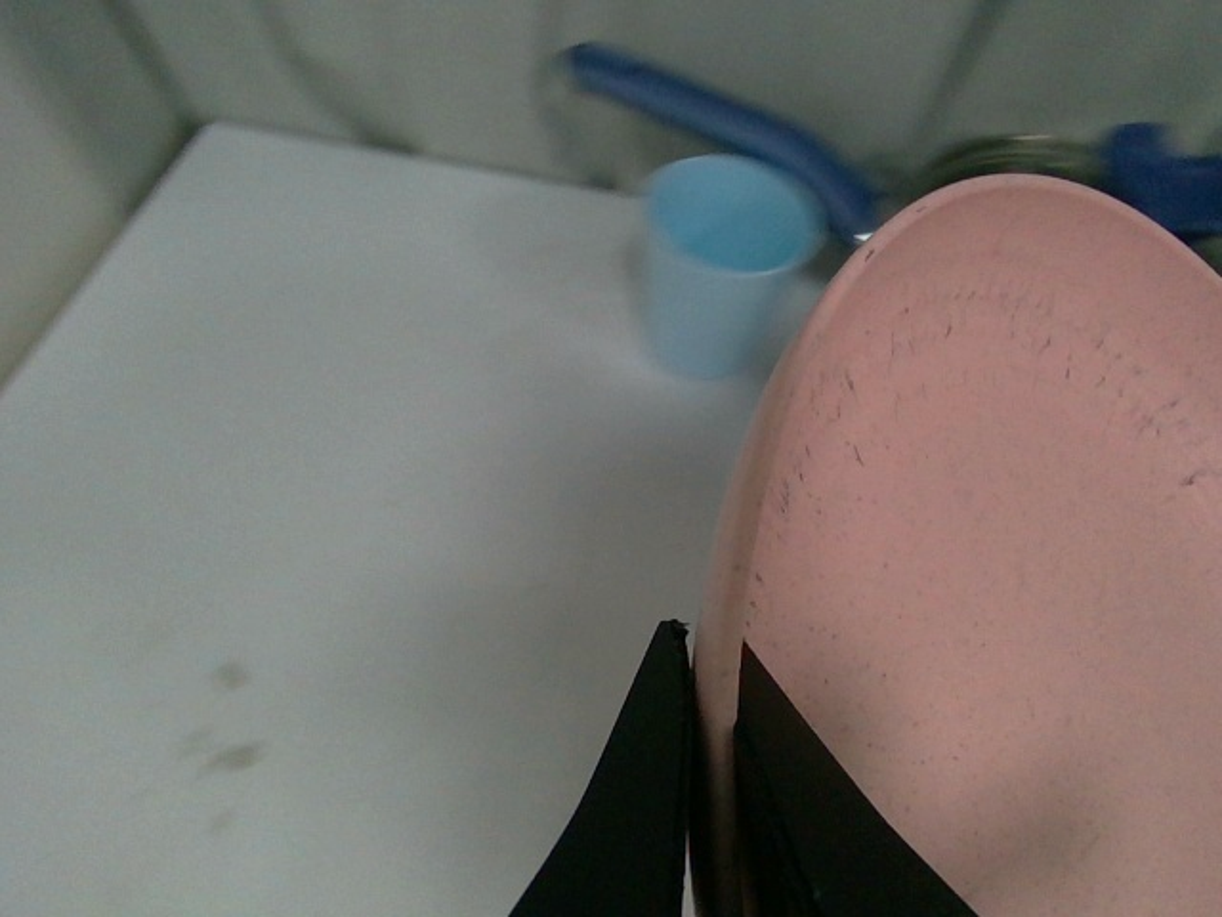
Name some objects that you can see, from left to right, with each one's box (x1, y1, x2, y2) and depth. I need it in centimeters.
- blue plastic part: [565, 42, 880, 245]; 34.0 cm
- light blue cup: [643, 155, 825, 378]; 35.4 cm
- blue plastic part: [1106, 122, 1222, 241]; 27.6 cm

